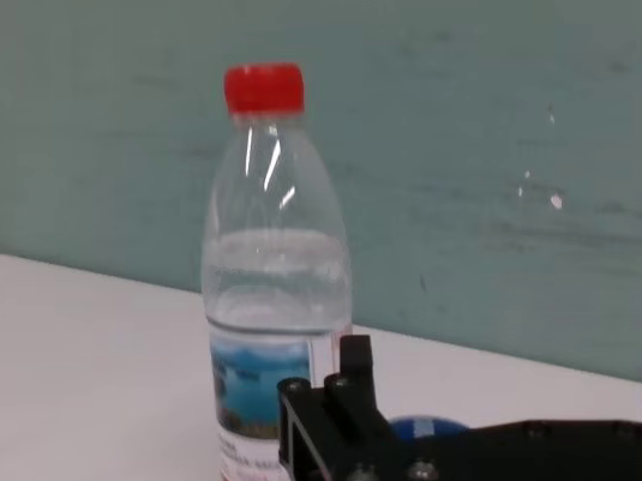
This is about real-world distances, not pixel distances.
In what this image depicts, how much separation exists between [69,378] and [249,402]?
31.0 centimetres

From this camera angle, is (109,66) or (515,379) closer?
(515,379)

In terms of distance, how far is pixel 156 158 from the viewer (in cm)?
73.5

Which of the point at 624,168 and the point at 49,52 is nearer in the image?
the point at 624,168

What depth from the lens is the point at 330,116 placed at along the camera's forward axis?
60.9cm

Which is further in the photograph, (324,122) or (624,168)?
(324,122)

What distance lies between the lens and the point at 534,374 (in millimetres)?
529

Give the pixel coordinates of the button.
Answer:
[425, 430]

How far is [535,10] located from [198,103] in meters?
0.324

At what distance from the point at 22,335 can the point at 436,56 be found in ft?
1.395

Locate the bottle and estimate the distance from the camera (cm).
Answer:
[275, 306], 28.1 cm

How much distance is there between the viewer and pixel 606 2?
470 millimetres

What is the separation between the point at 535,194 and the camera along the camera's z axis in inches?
20.67

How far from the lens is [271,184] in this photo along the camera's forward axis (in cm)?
28.5

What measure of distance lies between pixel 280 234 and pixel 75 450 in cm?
25.2

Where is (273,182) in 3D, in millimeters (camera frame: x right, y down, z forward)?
(-19, -23, 285)

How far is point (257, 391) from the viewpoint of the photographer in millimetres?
289

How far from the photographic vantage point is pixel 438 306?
59.1 centimetres

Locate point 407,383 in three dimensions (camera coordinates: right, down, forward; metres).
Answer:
(0.062, 0.103, 0.522)
